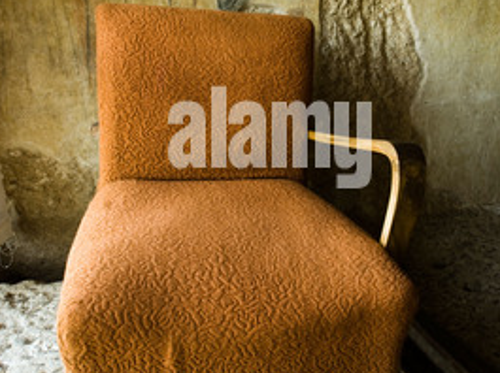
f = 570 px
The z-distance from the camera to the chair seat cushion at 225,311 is 83.6 cm.
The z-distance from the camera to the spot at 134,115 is 123.7 cm.
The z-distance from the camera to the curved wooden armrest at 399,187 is 101.4 cm.
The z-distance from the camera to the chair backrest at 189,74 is 127.6 cm.
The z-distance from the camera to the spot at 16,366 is 124.5 cm.
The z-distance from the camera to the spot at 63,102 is 155.7 cm.
